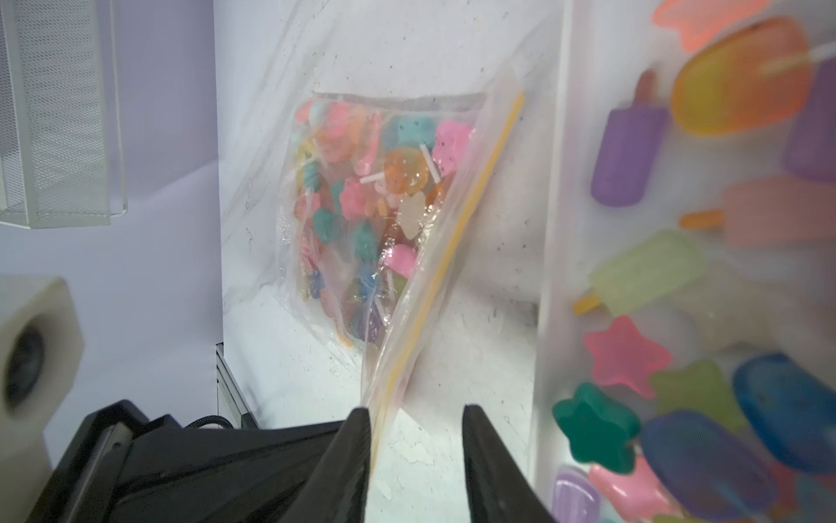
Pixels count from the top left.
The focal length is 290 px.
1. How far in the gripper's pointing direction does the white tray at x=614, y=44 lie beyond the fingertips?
4.5 centimeters.
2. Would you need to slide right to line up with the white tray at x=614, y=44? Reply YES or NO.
YES.
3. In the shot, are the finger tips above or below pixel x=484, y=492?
Above.
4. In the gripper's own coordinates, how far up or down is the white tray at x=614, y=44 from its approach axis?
Up by 10.2 centimeters.
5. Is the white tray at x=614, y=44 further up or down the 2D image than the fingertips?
Up.
